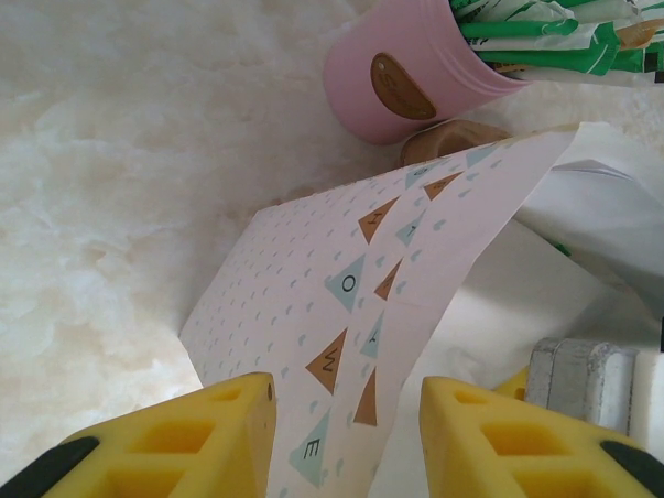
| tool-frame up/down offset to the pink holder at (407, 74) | Up 1.7 inches. |
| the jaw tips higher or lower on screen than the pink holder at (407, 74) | Lower. |
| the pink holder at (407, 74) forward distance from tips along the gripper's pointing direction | 9.1 inches. |
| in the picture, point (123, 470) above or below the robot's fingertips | Below. |
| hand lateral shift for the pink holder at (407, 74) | Right 1.5 inches. |
